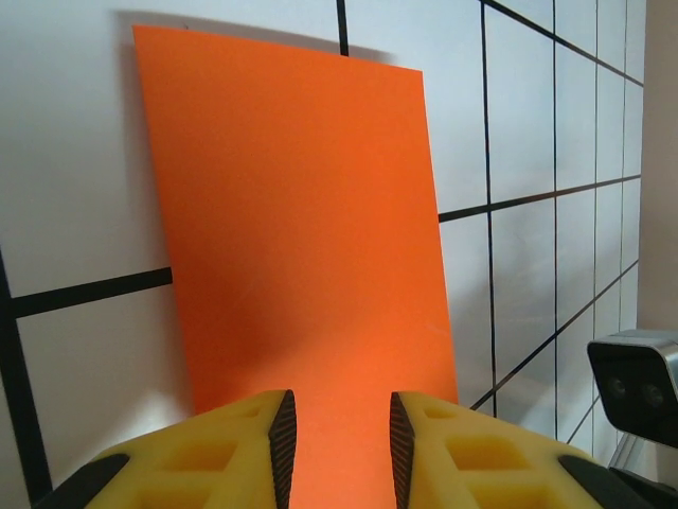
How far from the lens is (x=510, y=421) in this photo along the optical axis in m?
0.25

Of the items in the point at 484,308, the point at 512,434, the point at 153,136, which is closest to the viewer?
the point at 512,434

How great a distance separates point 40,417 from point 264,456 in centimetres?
5.1

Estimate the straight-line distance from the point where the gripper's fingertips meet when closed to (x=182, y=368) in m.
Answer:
0.04

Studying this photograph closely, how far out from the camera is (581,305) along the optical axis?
341 millimetres

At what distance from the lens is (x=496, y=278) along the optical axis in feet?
0.74

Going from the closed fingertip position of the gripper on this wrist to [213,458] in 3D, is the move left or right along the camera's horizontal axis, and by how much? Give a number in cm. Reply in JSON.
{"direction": "left", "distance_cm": 2.3}

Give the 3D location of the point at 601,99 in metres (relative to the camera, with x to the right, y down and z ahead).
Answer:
(0.224, -0.134, 0.352)

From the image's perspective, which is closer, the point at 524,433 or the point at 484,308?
the point at 524,433

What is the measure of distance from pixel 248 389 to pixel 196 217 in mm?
45

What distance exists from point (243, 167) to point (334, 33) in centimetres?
6.1

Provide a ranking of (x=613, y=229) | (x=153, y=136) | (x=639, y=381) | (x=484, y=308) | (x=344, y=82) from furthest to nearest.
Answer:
1. (x=613, y=229)
2. (x=484, y=308)
3. (x=639, y=381)
4. (x=344, y=82)
5. (x=153, y=136)

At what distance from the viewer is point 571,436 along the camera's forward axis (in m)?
0.34

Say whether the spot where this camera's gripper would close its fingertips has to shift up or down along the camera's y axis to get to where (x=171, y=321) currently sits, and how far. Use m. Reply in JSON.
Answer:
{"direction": "up", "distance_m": 0.019}

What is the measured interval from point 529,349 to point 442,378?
0.14 metres

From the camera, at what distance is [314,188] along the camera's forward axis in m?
0.12

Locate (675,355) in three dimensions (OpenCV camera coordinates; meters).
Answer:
(0.133, 0.039, 0.163)

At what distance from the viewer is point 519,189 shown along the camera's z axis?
24.1cm

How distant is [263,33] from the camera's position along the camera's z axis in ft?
0.37

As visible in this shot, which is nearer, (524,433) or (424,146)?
(524,433)

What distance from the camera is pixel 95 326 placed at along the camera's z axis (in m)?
0.09

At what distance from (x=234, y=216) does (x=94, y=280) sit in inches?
1.31

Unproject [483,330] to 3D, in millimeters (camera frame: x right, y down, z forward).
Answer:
(76, 38, 217)

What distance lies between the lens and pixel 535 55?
9.74 inches

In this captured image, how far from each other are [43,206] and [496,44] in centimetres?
21.3

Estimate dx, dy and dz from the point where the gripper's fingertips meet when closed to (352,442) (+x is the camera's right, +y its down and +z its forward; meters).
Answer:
(0.003, 0.023, 0.035)

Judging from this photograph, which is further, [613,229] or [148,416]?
[613,229]
